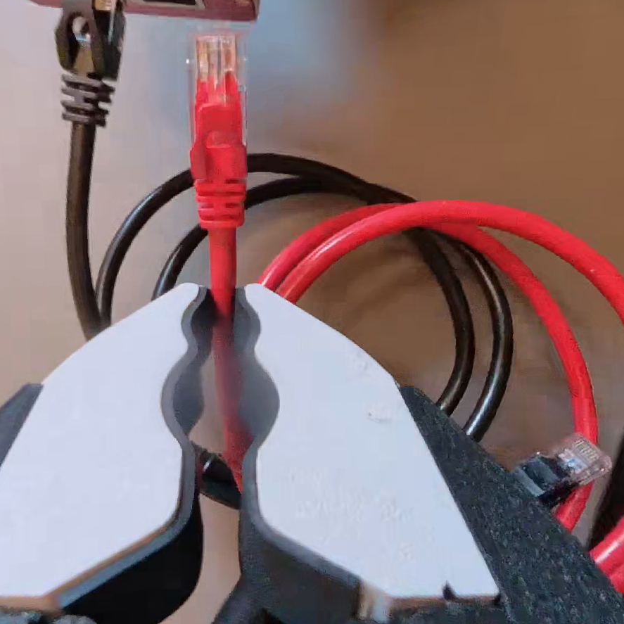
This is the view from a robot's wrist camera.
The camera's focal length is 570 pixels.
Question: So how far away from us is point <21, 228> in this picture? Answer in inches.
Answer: ~7.4 inches

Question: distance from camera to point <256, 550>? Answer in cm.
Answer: ~7.0 centimetres

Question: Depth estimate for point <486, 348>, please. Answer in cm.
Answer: ~22.3 centimetres

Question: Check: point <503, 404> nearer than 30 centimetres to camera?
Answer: Yes

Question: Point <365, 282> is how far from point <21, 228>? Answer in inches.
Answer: ~4.9 inches

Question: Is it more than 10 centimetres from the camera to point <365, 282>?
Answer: Yes

